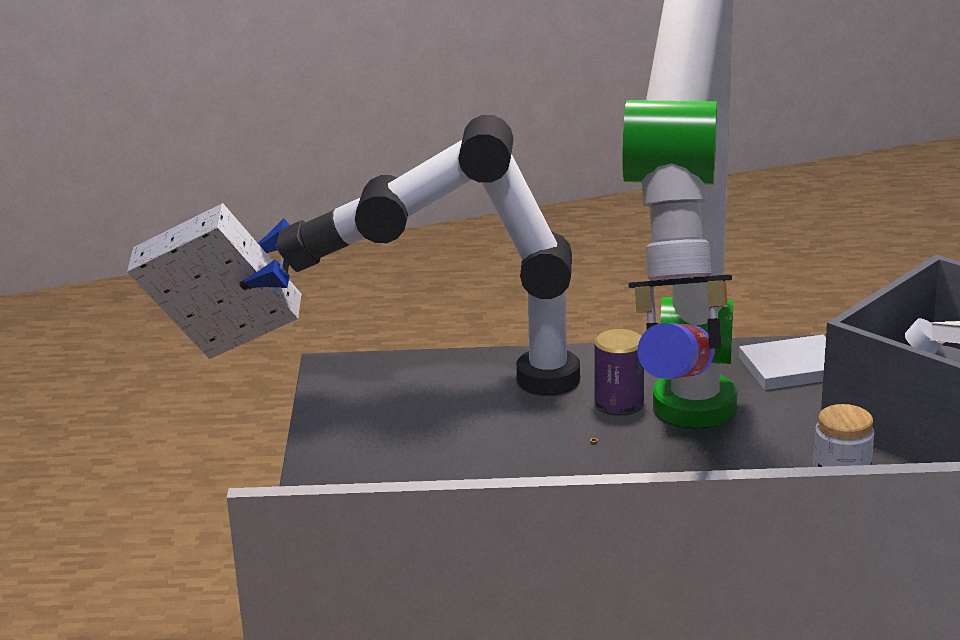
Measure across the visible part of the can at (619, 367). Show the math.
True span ≈ 12.6 cm
Edge pixels: (619, 329), (619, 414)
Span in pixels = 414 − 329 = 85 px
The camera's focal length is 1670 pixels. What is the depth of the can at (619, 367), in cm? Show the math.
Distance from the camera = focal length × true span ÷ span in pixels = 1670 × 12.6 ÷ 85 = 247.6 cm
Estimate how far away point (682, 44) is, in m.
1.967
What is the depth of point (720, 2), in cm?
203.4
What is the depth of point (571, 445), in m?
2.423
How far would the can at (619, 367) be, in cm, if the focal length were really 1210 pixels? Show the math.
Distance from the camera = focal length × true span ÷ span in pixels = 1210 × 12.6 ÷ 85 = 179.4 cm
